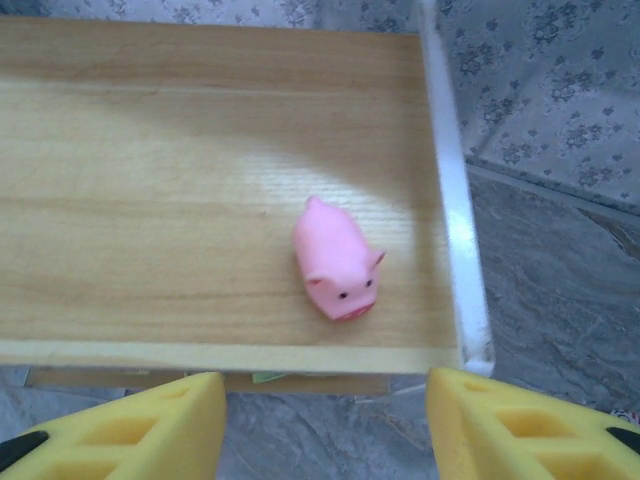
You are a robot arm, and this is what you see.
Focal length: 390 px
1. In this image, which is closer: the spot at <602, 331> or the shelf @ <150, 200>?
The shelf @ <150, 200>.
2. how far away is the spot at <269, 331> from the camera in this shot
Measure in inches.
About 6.3 in.
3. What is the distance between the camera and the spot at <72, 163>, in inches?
About 7.5 in.
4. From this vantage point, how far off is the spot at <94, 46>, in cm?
About 22.3 cm.
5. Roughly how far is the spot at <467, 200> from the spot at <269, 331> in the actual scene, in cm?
About 9.9 cm.
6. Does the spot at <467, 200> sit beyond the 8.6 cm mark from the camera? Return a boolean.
True
